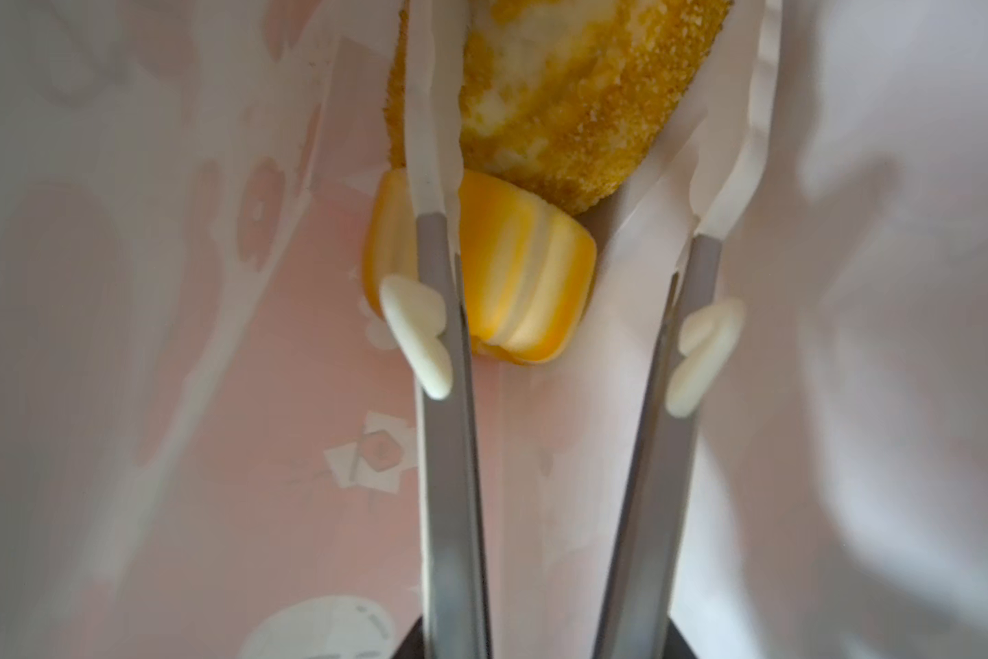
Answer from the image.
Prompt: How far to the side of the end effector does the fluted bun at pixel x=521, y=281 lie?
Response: left: 4mm

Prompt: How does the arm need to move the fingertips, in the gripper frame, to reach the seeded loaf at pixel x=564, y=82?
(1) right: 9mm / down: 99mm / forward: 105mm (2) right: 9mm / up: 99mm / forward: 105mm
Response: 2

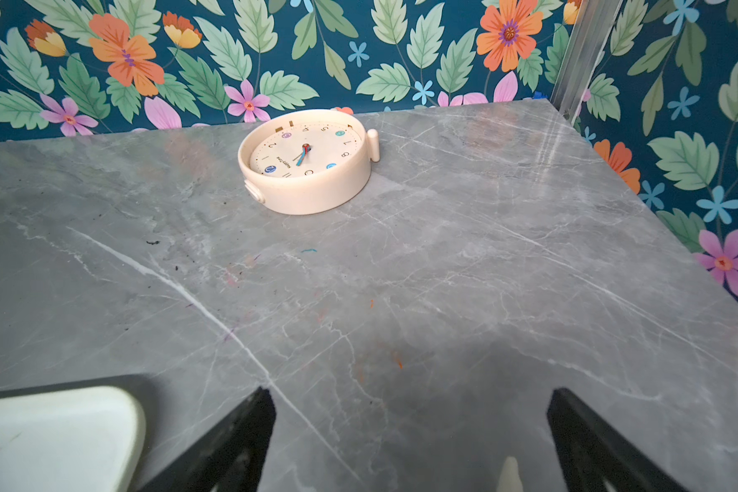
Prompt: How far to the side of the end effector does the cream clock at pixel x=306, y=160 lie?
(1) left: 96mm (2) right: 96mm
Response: 1

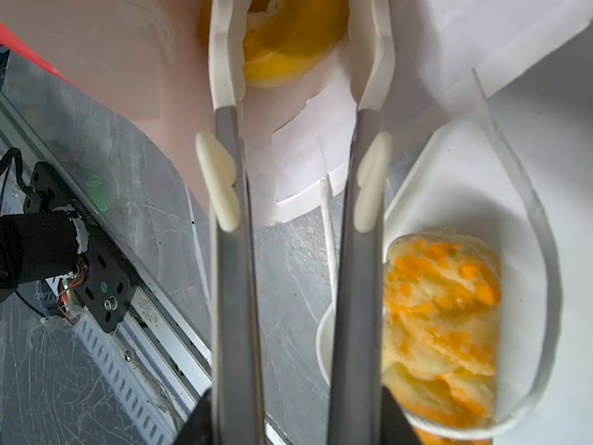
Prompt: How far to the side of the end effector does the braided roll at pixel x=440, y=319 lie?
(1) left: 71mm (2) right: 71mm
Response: 2

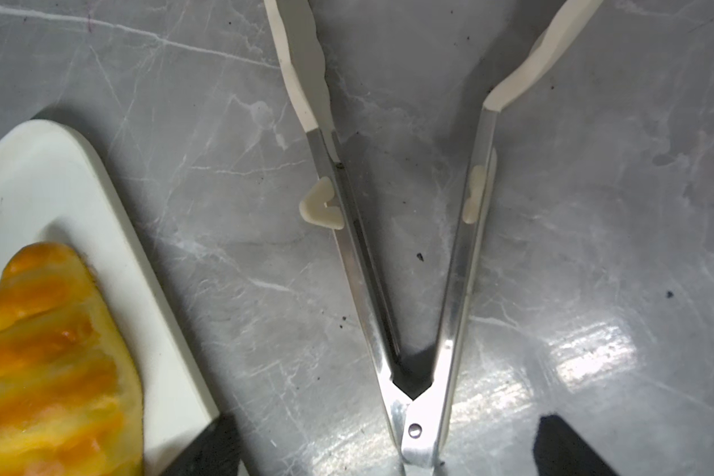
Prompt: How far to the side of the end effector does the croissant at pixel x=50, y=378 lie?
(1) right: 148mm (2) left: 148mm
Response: 2

